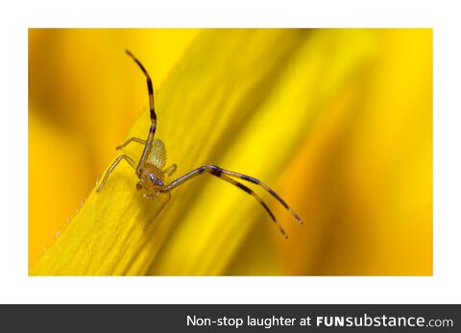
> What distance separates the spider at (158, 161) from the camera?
about 6.5 cm
